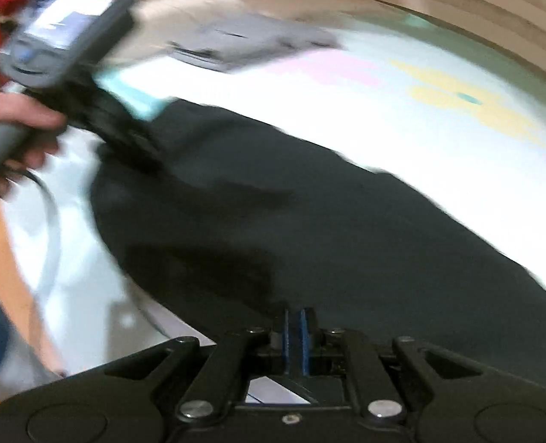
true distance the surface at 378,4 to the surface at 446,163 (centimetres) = 101.2
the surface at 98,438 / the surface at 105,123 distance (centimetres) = 23.1
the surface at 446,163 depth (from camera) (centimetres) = 40.8
